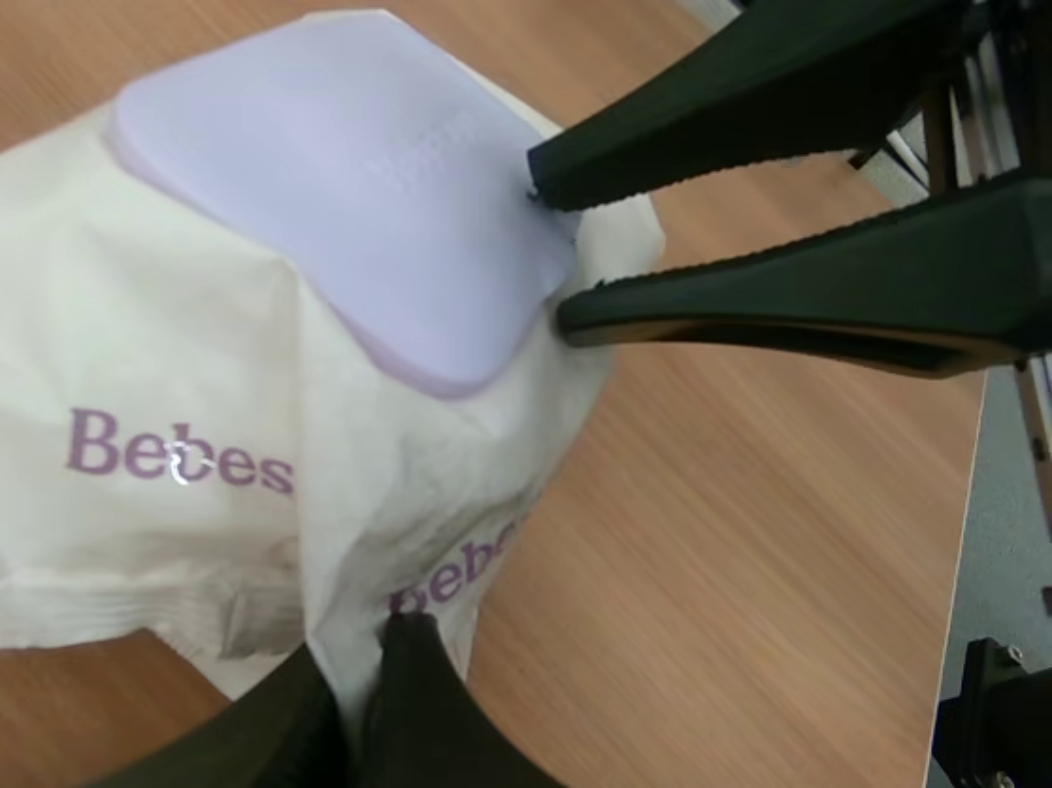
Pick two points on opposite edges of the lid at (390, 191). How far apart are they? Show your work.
Physical size ≈ 7.8 cm
Edges: (212, 53), (540, 308)
Size in the image = sqrt((540 - 212)^2 + (308 - 53)^2) = 415 px
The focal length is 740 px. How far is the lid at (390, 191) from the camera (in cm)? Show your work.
Distance from the camera = focal length * physical size / size in the image = 740 * 7.8 / 415 = 13.9 cm
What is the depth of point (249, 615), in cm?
13.2
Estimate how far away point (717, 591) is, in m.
0.23
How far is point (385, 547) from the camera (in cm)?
11.3
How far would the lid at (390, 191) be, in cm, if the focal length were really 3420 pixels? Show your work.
Distance from the camera = focal length * physical size / size in the image = 3420 * 7.8 / 415 = 64.3 cm
